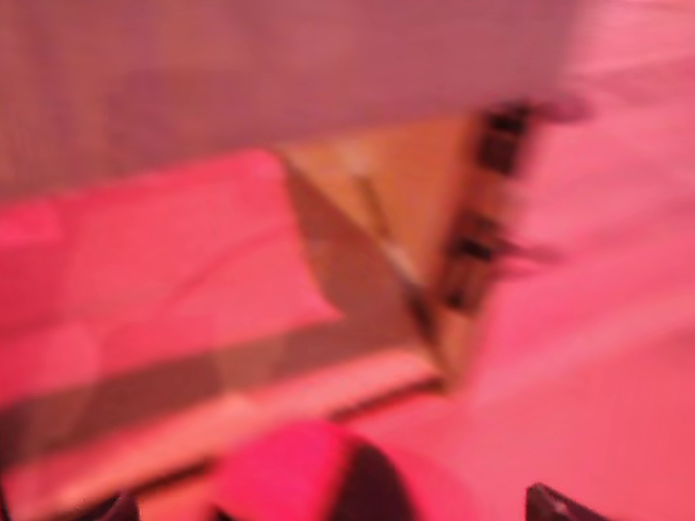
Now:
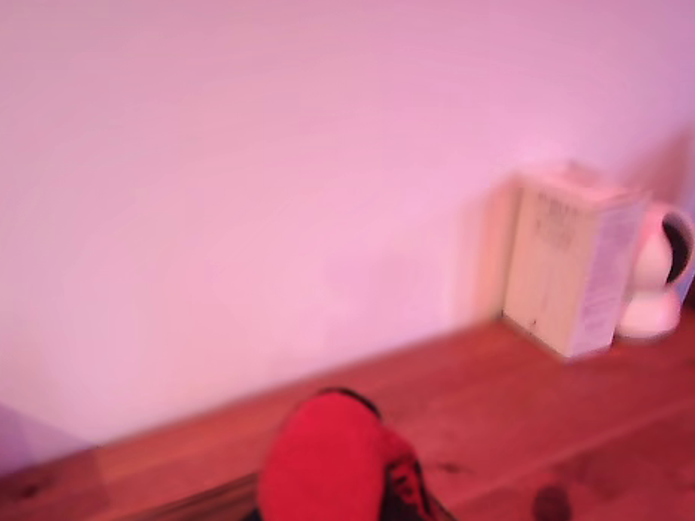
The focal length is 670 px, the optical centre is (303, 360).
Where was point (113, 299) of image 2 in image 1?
out of view
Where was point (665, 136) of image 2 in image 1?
out of view
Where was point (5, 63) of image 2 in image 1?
out of view
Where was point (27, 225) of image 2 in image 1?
out of view
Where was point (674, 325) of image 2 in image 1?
out of view
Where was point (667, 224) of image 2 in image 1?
out of view
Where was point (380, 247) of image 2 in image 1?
out of view
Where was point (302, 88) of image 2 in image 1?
out of view
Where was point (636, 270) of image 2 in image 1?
out of view
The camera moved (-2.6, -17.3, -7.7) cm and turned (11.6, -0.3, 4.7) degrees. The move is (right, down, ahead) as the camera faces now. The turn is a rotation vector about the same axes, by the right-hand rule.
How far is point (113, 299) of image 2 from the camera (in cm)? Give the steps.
In image 1: out of view, so can't triangulate
Estimated depth ≈ 48.0 cm
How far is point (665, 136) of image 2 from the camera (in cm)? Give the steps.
In image 1: out of view, so can't triangulate
Estimated depth ≈ 62.8 cm
